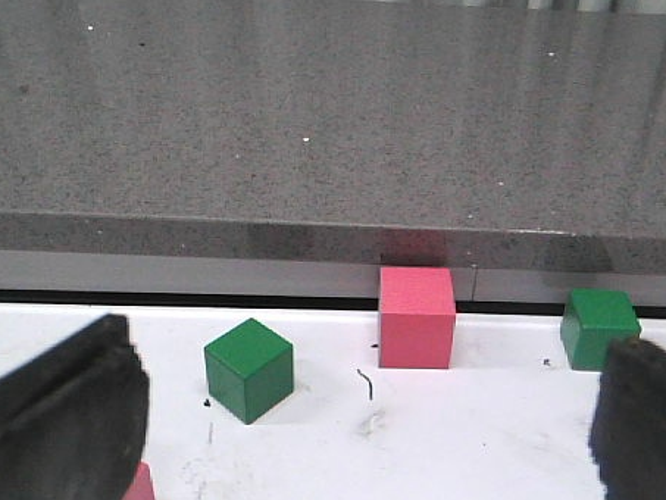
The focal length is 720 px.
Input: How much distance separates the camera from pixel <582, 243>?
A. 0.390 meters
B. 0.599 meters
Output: B.
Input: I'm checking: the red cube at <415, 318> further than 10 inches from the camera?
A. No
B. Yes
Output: B.
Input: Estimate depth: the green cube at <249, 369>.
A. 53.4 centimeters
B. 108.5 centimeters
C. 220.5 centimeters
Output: A.
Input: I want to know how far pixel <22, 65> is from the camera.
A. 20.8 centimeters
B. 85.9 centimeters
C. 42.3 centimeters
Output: B.
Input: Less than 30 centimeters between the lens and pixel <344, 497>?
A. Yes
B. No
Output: B.
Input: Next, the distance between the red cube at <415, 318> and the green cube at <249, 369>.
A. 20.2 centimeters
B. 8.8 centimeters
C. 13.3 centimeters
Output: C.
